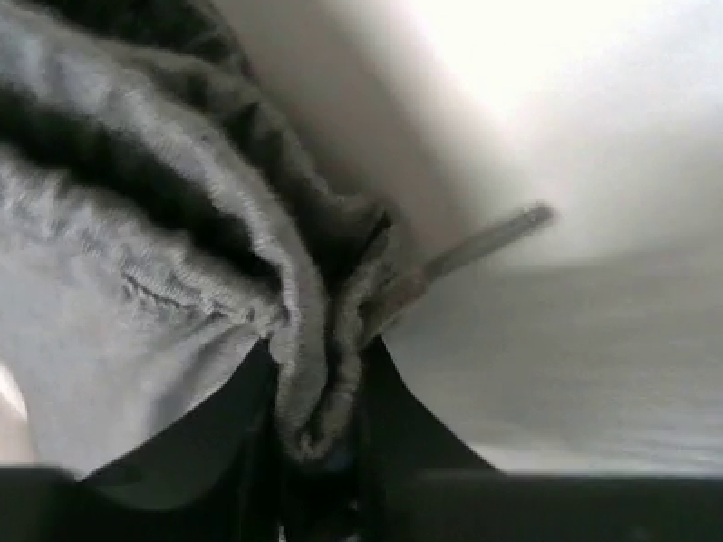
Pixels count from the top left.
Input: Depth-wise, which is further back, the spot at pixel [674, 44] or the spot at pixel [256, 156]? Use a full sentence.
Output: When the spot at pixel [674, 44] and the spot at pixel [256, 156] are compared by camera distance, the farther is the spot at pixel [256, 156].
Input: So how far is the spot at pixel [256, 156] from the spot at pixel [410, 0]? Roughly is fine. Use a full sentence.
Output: Between the spot at pixel [256, 156] and the spot at pixel [410, 0], the distance is 0.04 m.
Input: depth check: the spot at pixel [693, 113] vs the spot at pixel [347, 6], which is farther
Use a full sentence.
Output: Comparing how far the spot at pixel [693, 113] and the spot at pixel [347, 6] are from the camera, the farther is the spot at pixel [347, 6].
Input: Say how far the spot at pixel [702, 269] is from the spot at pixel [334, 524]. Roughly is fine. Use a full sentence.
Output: The estimated distance from the spot at pixel [334, 524] to the spot at pixel [702, 269] is 0.07 m.
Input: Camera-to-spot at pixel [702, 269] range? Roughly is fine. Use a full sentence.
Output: From the lens, the spot at pixel [702, 269] is about 0.09 m away.
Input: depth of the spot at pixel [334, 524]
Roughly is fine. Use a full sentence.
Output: From the look of it, the spot at pixel [334, 524] is 0.11 m from the camera.
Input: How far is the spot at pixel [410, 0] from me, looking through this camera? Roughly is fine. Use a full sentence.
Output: The z-distance from the camera to the spot at pixel [410, 0] is 0.10 m.
